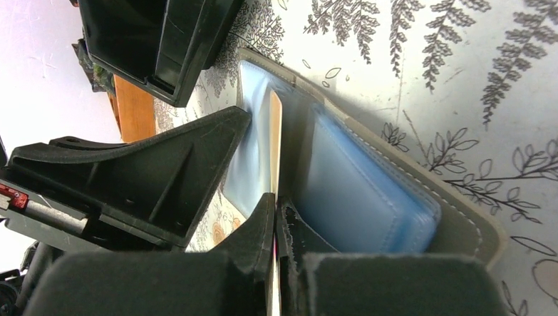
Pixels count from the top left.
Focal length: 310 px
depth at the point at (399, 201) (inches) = 3.7
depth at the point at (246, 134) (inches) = 7.0
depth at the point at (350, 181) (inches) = 4.4
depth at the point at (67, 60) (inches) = 23.5
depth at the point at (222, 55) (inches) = 8.4
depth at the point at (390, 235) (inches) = 3.8
